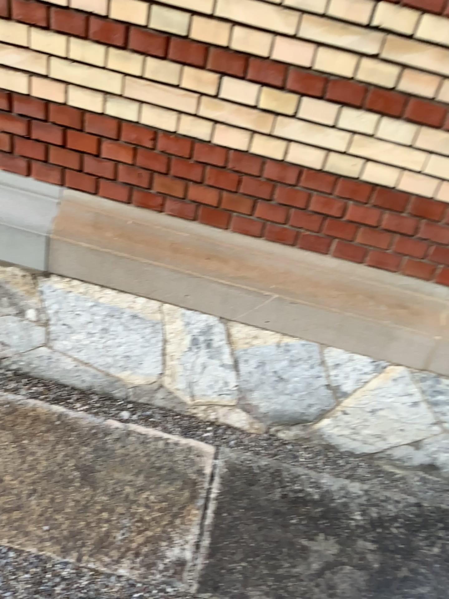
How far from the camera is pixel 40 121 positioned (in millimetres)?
1676

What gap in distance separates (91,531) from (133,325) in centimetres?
73

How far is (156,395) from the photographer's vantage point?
2.09 meters

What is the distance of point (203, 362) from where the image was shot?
1.97m

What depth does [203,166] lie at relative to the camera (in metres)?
1.68

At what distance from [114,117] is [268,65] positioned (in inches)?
20.9

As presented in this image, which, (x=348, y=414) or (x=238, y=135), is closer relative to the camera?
(x=238, y=135)

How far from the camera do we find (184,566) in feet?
5.20

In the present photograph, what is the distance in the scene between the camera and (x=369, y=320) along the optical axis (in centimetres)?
180

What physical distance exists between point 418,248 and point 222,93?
0.85 metres

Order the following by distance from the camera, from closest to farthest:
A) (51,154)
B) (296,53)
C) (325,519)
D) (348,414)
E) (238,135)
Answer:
(296,53)
(238,135)
(51,154)
(325,519)
(348,414)

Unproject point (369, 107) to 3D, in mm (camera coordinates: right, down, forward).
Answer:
(451, -573, 1522)

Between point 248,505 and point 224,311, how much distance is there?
2.38 feet

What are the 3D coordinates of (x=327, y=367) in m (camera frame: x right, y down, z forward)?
(0.40, 0.29, 1.90)

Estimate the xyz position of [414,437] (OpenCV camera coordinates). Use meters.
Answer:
(0.78, 0.60, 2.03)

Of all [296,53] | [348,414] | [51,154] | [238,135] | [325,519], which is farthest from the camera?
[348,414]

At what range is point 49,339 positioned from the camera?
2.02 metres

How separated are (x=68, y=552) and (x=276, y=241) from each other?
1.23 meters

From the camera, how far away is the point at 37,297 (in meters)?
1.92

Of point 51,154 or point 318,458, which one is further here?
point 318,458

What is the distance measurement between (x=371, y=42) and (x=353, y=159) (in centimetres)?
34

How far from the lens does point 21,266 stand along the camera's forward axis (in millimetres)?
1836

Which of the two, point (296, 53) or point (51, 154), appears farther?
point (51, 154)
